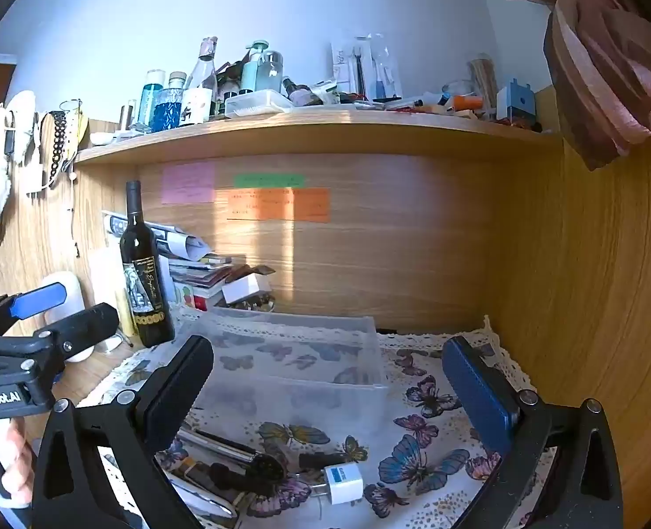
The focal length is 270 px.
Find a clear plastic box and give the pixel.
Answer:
[299, 363]

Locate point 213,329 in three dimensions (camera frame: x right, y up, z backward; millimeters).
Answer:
(-196, -114, -442)

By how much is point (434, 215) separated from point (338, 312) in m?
0.261

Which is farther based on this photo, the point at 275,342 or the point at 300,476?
the point at 275,342

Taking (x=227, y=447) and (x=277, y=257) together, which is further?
(x=277, y=257)

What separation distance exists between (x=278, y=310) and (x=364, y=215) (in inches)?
10.11

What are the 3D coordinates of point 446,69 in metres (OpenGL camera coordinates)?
(0.235, 0.380, -0.390)

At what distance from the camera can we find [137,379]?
301 mm

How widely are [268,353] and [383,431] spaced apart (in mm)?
225

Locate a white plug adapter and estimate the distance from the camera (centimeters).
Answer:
(343, 482), 16.8 centimeters

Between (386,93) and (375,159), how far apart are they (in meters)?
0.123

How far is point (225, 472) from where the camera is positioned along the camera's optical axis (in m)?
0.193

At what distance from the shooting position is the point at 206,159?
0.486 meters

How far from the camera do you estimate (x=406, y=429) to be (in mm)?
260

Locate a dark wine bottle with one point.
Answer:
(141, 275)

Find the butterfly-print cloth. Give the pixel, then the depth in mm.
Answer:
(427, 438), 244 mm

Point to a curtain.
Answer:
(607,68)

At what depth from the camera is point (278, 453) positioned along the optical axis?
22.9cm

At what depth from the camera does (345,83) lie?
387mm

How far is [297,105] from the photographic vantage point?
0.270 m

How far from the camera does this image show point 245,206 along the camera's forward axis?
1.654ft

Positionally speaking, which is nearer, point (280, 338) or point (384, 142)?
point (384, 142)
